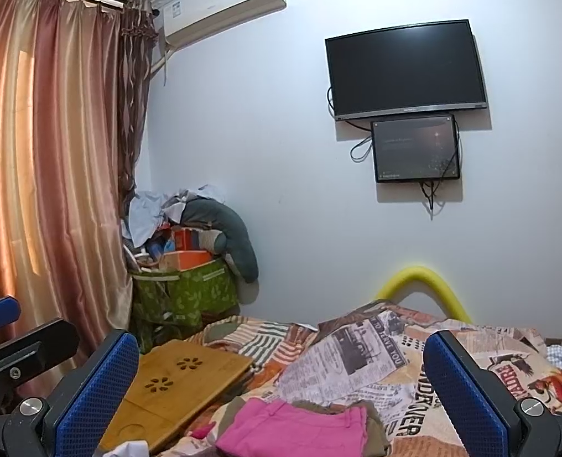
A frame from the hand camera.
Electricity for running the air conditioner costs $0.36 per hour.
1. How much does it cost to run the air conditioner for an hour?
$0.36
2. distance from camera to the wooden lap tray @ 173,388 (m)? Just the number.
0.81
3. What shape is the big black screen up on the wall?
Rectangular
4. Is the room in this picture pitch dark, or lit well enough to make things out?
Lit well enough
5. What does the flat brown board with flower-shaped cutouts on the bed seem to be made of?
Wood
